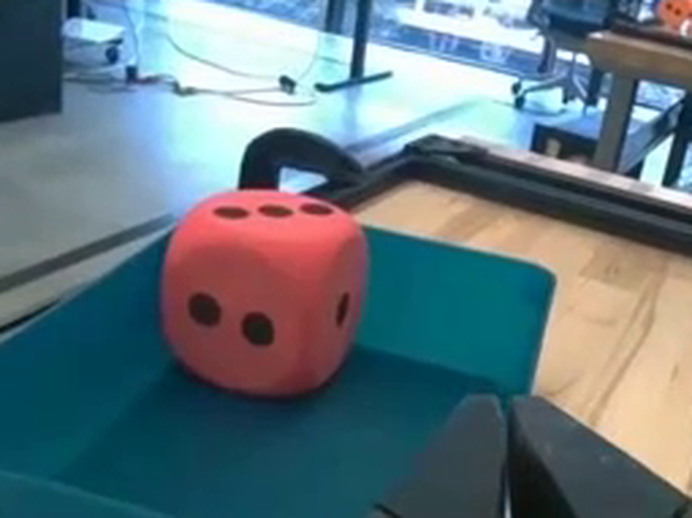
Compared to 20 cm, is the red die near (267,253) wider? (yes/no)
no
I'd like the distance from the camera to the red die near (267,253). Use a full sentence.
The camera is separated from the red die near (267,253) by 39.2 cm.
